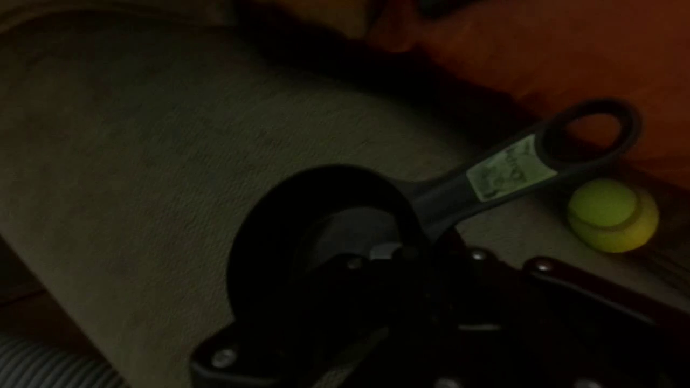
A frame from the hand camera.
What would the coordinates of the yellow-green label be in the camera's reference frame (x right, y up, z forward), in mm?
[57, 9, 137]

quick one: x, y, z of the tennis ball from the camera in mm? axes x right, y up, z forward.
[204, -10, 306]

